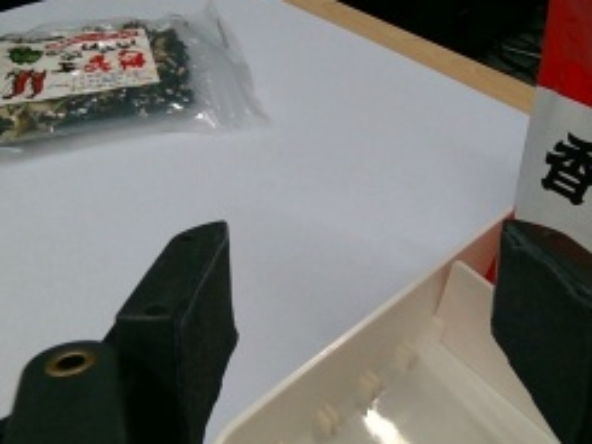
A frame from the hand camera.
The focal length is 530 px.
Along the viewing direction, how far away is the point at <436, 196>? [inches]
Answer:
Estimated at 13.6 in.
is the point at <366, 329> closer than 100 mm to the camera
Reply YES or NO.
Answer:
NO
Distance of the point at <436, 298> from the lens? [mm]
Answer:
About 245 mm.
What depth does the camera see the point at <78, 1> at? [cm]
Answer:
Around 57.7 cm.
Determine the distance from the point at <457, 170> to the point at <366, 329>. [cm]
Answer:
Just about 19.2 cm.
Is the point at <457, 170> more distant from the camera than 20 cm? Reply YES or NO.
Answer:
YES
